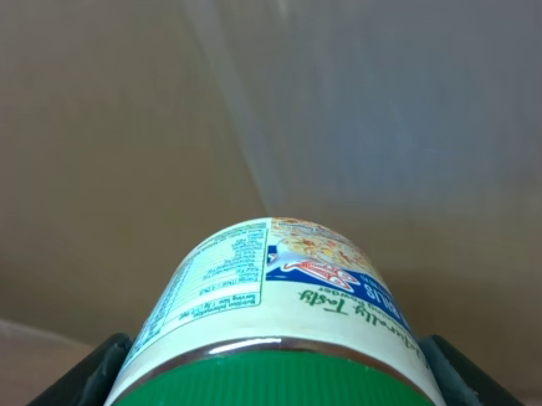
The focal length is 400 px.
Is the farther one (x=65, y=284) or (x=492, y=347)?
(x=65, y=284)

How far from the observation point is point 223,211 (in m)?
0.235

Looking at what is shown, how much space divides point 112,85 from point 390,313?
201mm

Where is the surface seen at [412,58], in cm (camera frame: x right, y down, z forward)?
(5.3, -5.4, 15.0)

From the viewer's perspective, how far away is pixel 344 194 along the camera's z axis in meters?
0.194

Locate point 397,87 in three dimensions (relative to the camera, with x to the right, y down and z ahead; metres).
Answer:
(0.050, -0.046, 0.158)

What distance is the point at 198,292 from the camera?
0.084 m

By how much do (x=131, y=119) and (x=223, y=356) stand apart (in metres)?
0.195

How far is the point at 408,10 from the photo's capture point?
142mm

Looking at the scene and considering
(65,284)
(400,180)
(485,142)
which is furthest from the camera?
(65,284)

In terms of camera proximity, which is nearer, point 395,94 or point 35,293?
point 395,94

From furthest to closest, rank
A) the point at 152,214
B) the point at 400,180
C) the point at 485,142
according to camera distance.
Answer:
the point at 152,214, the point at 400,180, the point at 485,142

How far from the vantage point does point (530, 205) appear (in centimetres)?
15.7

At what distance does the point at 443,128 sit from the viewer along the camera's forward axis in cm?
15.8

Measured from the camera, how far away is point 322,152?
0.188 meters

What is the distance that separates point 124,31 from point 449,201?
0.175 meters

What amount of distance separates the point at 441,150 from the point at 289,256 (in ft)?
0.343

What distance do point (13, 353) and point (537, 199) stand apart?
1.655 ft

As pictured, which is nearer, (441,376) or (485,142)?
(441,376)

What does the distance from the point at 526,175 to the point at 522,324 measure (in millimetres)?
80

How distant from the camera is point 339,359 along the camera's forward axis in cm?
6.5

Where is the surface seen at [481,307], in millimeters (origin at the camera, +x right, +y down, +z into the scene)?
(103, 51, 191)

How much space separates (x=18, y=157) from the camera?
11.90 inches
